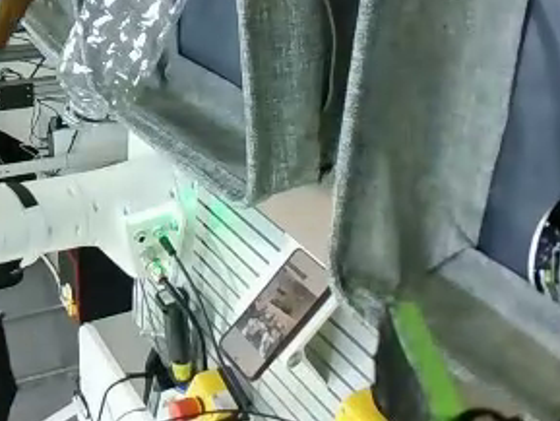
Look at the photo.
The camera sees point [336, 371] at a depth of 79.6cm.
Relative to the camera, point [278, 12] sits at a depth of 39.8cm.
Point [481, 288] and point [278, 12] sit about 20.2cm from each other.
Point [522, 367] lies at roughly 36.1cm from the camera.
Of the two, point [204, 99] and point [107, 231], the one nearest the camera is point [204, 99].
